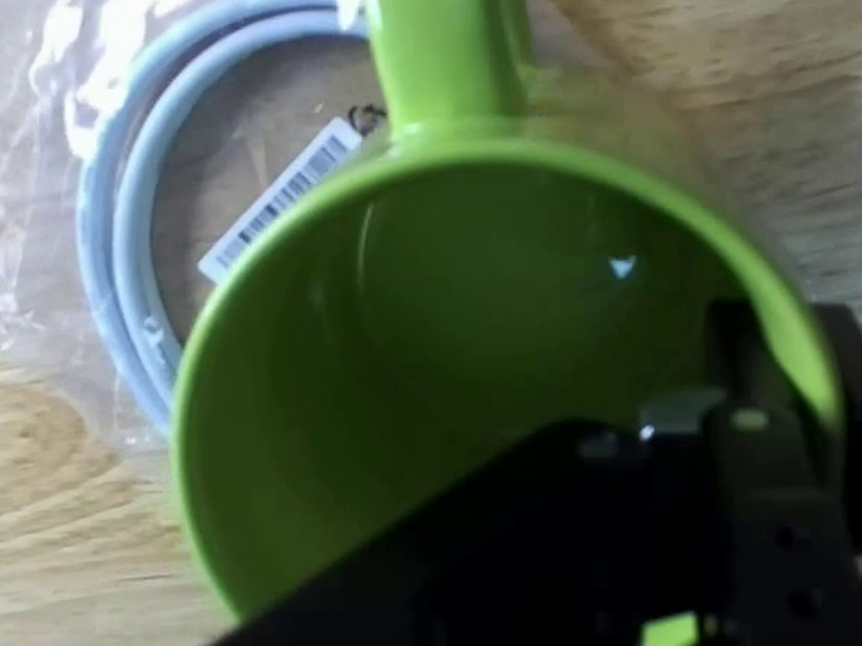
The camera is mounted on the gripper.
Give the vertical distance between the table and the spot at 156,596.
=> About 0.0 centimeters.
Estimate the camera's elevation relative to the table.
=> About 25.1 centimeters.
